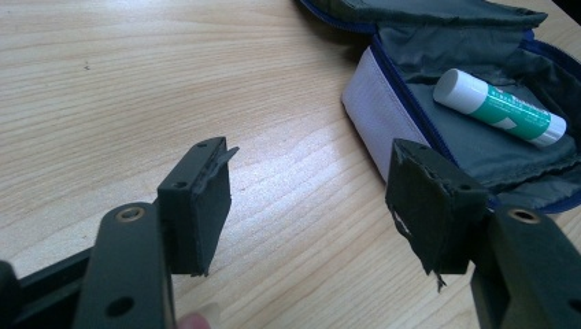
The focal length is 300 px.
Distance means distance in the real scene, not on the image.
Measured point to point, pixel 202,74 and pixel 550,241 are 0.169 m apart.
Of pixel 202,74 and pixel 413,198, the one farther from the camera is pixel 202,74.
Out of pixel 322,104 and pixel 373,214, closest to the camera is pixel 373,214.
